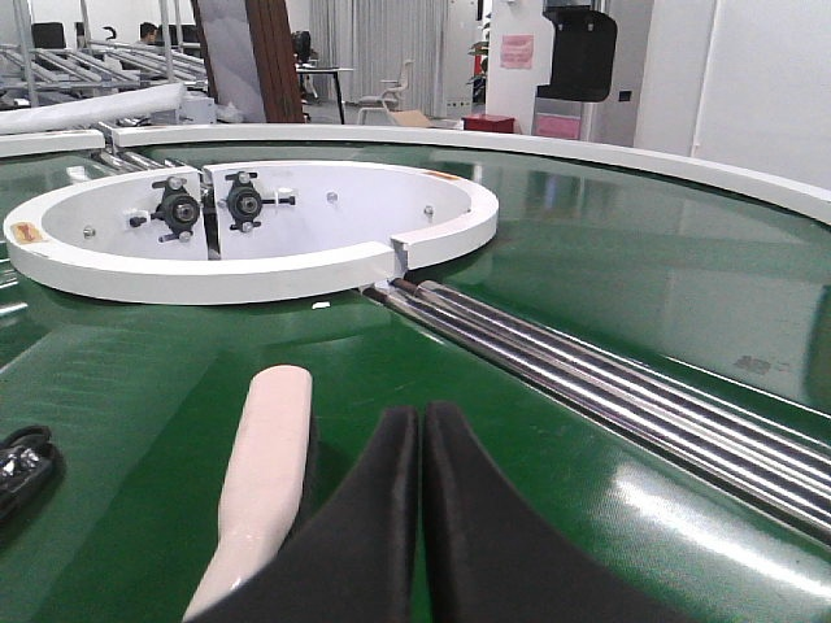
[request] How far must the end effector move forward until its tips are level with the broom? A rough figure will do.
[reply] 17 cm.
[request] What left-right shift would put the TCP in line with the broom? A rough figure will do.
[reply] Left: 7 cm.
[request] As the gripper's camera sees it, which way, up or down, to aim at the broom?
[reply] Down.
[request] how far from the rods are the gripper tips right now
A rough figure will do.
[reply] 42 cm.
